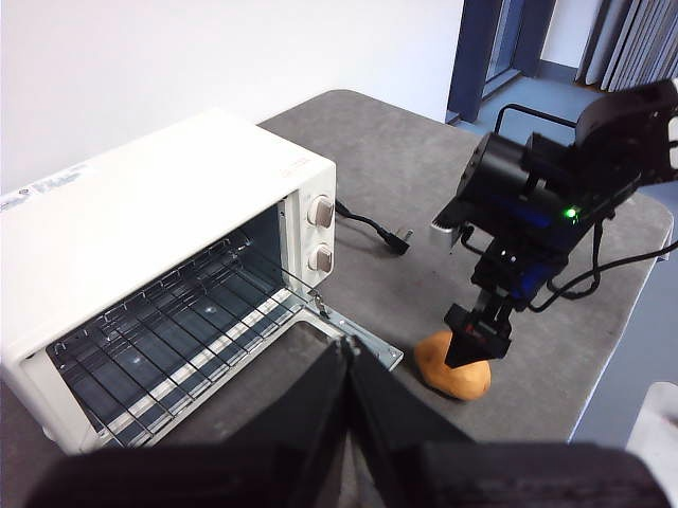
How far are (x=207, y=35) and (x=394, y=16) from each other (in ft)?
2.137

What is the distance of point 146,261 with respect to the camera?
420 millimetres

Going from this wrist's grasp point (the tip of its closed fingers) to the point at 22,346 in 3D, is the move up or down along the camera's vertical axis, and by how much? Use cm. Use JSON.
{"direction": "down", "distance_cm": 3.6}

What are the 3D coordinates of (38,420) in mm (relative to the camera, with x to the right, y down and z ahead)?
(-261, 141, 409)

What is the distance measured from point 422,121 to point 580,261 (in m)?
0.520

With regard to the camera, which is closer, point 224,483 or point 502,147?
point 224,483

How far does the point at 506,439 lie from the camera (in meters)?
0.528

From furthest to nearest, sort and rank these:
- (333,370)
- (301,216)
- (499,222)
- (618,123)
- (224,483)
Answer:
(301,216) → (499,222) → (618,123) → (333,370) → (224,483)

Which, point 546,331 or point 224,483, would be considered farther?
point 546,331

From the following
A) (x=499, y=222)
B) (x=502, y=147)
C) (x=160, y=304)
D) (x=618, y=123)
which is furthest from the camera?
(x=160, y=304)

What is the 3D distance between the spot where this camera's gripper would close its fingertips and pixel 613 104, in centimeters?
32.6

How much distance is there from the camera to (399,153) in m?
0.994

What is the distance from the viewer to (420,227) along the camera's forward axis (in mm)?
810

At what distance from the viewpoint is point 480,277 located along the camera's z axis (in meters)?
0.470

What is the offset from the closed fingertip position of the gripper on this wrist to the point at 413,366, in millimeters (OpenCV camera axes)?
(82, 109, 473)

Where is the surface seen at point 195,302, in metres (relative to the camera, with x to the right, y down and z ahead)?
(-0.198, 0.062, 0.629)

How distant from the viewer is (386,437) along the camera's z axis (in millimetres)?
79

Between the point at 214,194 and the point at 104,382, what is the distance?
0.771 feet

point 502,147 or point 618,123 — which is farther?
point 502,147

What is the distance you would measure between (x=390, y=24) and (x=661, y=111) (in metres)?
1.143

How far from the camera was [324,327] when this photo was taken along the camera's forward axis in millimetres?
626

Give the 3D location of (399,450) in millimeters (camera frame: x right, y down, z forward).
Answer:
(7, 27, 66)

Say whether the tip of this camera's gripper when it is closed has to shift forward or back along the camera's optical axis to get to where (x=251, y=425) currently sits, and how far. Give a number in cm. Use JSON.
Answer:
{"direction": "back", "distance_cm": 3.9}

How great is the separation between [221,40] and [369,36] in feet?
1.650

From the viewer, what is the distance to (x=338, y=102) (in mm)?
1186

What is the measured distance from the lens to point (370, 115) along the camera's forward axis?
113.1cm

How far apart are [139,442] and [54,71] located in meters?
0.550
